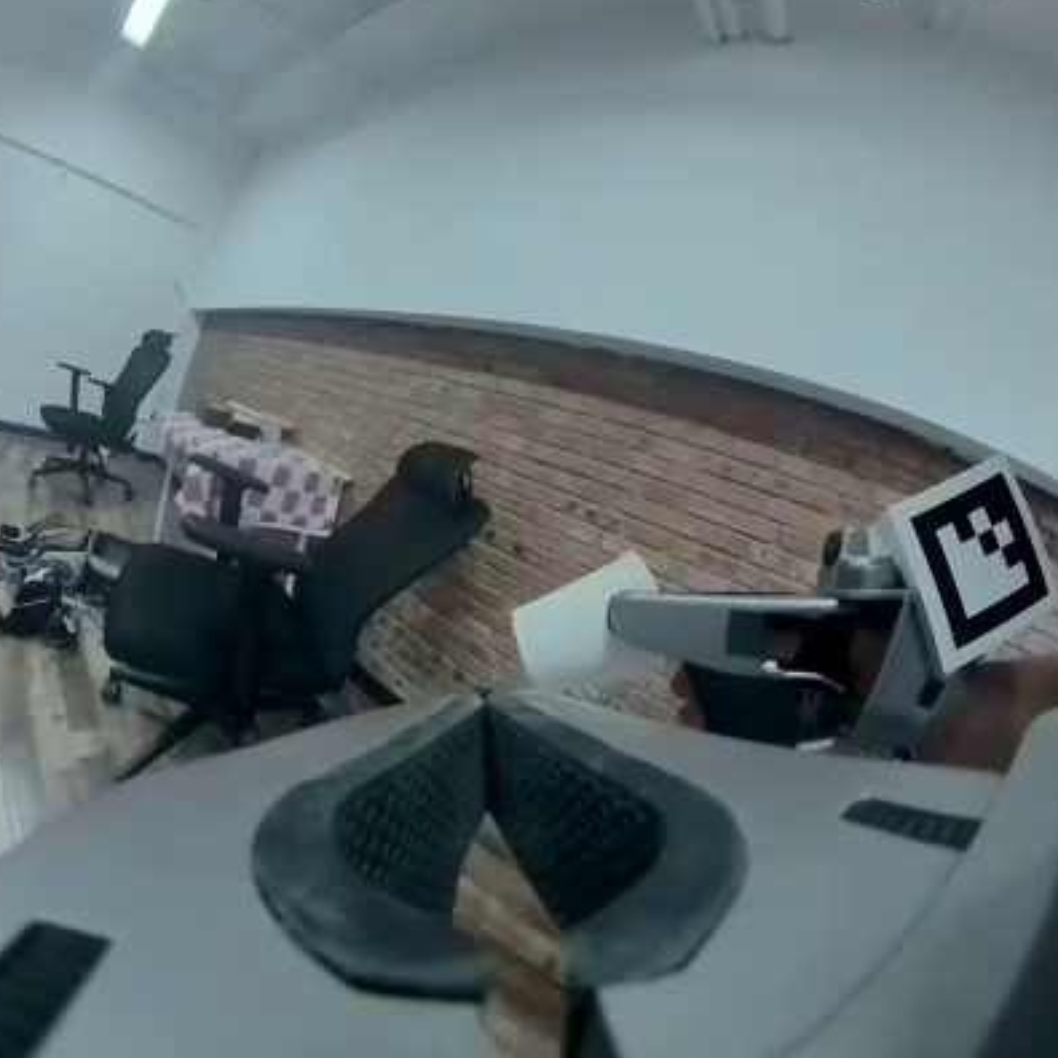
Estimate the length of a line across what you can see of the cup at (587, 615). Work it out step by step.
True size: about 5.9 cm
Edges: (576, 578), (607, 684)
Size in pixels = sqrt((607 - 576)^2 + (684 - 578)^2) = 110 px
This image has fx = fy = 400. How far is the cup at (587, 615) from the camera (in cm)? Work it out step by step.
Distance from the camera = focal length * true size / size in pixels = 400 * 5.9 / 110 = 21.5 cm
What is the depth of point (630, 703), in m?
0.968
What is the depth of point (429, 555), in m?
0.948
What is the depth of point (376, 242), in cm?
156.6
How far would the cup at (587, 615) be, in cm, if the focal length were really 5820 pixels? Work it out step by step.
Distance from the camera = focal length * true size / size in pixels = 5820 * 5.9 / 110 = 312.2 cm
